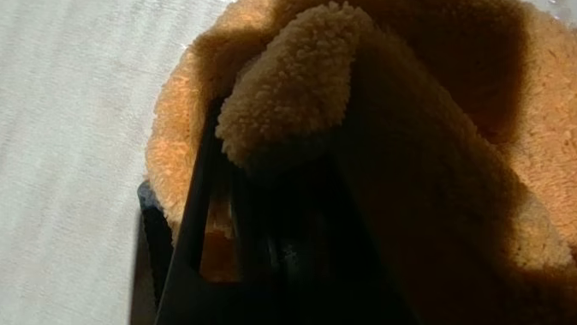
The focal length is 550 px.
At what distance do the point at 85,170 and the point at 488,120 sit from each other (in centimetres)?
11.5

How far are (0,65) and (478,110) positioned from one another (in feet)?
0.452

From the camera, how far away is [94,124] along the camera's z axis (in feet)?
0.529

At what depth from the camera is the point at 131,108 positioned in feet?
0.525

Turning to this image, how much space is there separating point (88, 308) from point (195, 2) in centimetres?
10.1

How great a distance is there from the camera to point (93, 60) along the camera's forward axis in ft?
0.518

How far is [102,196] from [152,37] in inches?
2.01

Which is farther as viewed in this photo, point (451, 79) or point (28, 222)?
point (28, 222)

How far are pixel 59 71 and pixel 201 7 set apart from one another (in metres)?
0.048

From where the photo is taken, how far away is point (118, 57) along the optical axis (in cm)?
15.8

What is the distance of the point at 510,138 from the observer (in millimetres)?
148

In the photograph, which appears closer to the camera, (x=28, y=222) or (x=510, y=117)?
(x=510, y=117)

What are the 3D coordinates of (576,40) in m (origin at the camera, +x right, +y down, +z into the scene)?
(0.072, -0.031, 0.147)

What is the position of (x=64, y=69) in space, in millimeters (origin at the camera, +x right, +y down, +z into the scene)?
(-68, -28, 159)

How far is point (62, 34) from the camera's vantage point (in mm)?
157

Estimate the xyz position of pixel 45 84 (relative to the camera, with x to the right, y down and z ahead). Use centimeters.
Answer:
(-7.4, -2.4, 16.0)

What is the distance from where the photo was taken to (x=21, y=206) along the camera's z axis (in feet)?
0.545

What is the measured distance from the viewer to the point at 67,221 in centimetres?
16.7

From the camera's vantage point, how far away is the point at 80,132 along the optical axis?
16.2cm

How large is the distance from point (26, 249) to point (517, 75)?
0.151 meters

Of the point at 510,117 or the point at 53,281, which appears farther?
the point at 53,281
